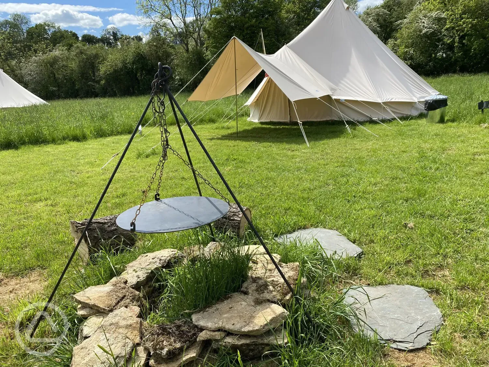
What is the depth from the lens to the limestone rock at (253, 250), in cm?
235.2
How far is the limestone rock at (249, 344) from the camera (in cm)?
163.3
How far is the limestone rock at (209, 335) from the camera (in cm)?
161.7
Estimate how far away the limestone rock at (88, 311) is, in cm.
190.7
